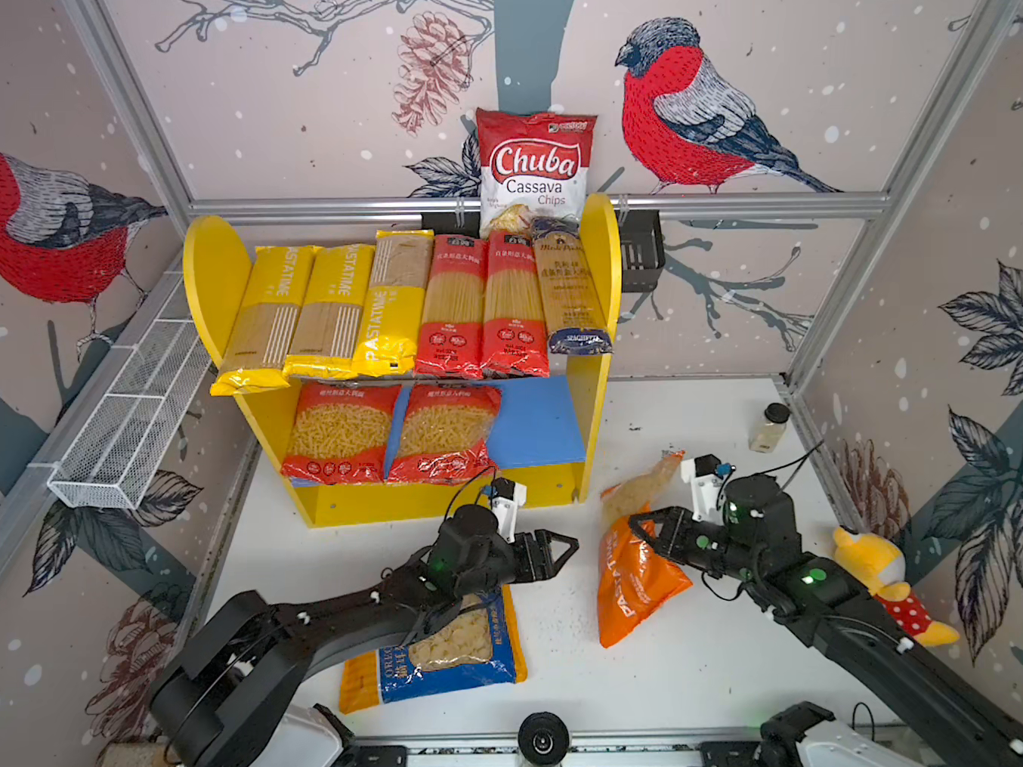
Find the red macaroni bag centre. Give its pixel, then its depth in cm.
(340, 433), 91.1 cm
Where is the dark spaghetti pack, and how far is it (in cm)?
(577, 324), 69.8 cm
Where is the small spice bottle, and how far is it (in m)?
(765, 437), 1.058 m
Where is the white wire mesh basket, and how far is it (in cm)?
(154, 391), 79.5 cm
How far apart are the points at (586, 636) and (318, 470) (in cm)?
50.1
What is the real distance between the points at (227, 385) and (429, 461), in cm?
31.5
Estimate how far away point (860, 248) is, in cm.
100.7
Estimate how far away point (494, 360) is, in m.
0.66
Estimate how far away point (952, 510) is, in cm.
83.4
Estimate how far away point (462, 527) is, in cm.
65.8
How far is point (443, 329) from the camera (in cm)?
69.0
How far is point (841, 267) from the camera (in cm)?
105.4
